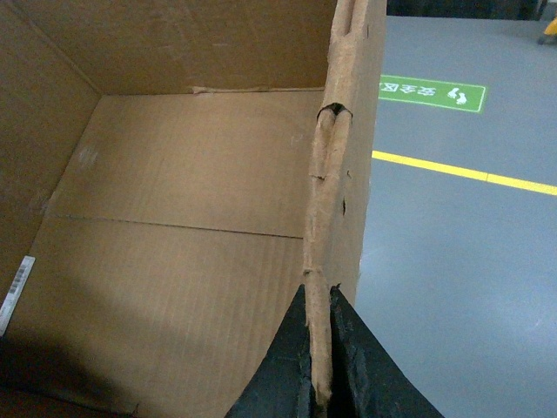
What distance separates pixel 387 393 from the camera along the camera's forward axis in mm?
62

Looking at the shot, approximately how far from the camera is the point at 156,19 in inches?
10.88

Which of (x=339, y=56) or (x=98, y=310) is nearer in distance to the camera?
(x=339, y=56)

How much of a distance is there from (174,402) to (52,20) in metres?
0.327

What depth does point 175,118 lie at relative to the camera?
352mm

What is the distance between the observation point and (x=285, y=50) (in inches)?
11.17

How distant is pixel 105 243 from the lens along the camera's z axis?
311mm

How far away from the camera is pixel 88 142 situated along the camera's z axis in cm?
36.7

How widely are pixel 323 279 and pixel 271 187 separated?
0.739 ft

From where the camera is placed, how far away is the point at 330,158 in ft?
0.272

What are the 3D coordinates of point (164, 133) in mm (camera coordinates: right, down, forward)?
(-120, -82, 348)

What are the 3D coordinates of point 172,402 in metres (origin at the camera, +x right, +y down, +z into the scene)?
(-0.078, 0.131, 0.242)

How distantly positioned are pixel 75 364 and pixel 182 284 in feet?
0.343

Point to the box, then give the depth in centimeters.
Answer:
(175, 192), 31.7 centimeters

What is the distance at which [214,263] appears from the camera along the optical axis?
279 mm

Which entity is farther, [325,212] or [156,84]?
[156,84]

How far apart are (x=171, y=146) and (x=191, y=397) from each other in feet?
0.731
